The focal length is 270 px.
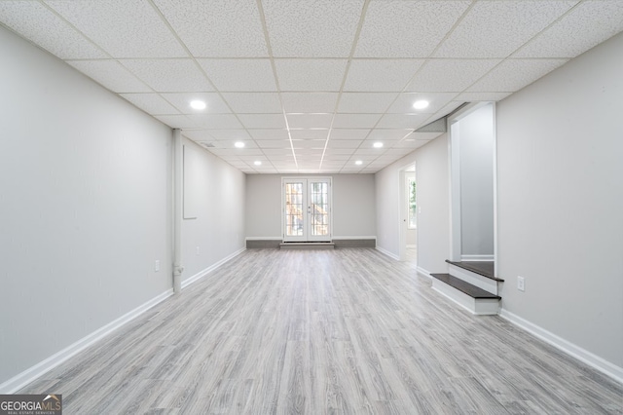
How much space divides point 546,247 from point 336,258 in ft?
14.8

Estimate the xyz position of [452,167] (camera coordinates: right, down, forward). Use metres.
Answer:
(2.03, -0.58, 3.83)

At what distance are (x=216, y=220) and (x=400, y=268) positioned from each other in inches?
154

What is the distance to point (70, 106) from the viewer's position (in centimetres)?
212

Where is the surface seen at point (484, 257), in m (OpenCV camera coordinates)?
(2.64, 0.77, 4.05)

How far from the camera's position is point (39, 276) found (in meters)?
1.85

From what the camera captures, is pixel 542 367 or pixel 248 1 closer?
pixel 248 1

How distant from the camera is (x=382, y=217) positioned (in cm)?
766

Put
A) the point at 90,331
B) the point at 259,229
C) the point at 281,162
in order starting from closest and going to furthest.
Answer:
the point at 90,331, the point at 281,162, the point at 259,229

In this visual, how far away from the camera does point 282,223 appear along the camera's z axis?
841 centimetres

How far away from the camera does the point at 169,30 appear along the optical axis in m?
1.74

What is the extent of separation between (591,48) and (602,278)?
1.67 meters

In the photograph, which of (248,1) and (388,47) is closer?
(248,1)

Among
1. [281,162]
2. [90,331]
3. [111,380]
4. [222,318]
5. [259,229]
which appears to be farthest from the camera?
[259,229]

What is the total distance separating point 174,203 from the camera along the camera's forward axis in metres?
3.74

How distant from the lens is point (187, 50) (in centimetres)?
195

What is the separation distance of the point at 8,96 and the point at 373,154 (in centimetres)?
502

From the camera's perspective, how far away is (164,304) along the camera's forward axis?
3.28m

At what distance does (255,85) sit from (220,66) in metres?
0.37

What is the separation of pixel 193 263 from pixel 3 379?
8.99 ft

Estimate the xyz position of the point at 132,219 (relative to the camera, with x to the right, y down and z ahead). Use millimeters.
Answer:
(-1935, 132, 2871)

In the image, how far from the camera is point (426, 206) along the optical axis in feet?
15.6

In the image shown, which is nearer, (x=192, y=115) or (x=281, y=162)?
(x=192, y=115)
